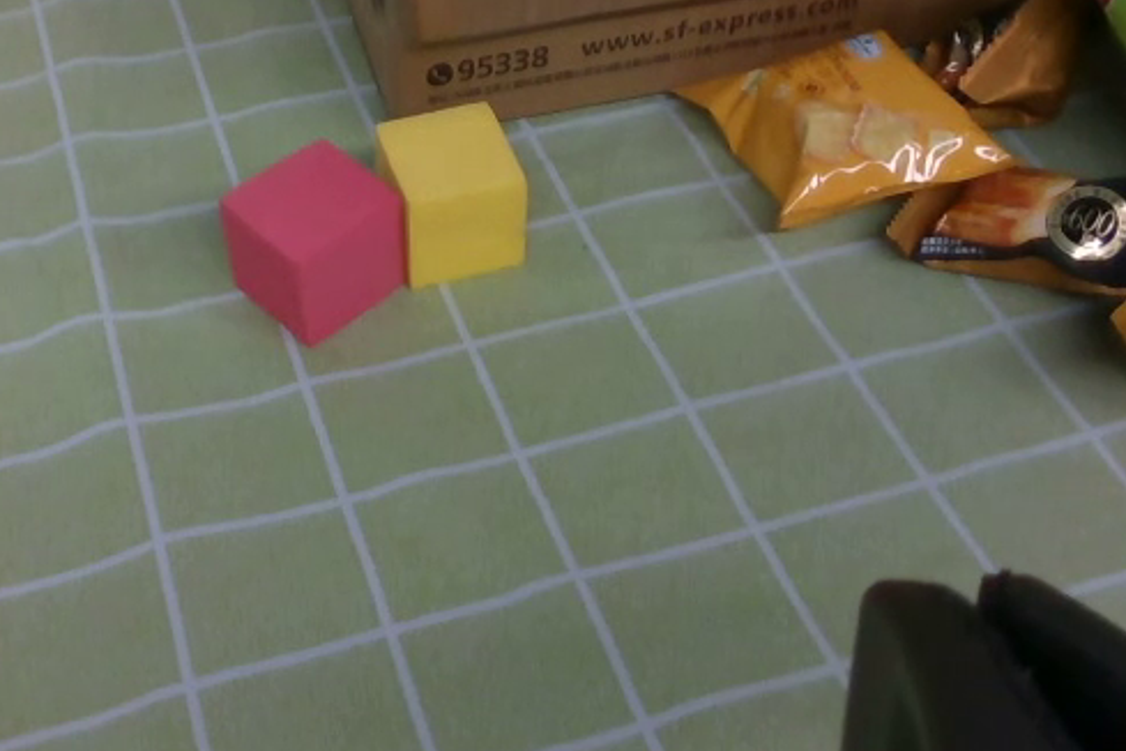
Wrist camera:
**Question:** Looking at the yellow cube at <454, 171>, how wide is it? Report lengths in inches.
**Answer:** 1.4

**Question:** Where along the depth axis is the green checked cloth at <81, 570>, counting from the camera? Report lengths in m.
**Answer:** 0.356

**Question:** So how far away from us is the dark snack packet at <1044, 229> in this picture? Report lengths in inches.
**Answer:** 15.6

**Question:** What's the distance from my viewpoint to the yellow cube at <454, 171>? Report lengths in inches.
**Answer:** 15.8

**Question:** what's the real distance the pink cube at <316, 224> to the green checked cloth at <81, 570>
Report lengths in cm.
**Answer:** 11.2

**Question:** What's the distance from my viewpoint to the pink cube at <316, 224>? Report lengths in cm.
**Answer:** 38.7

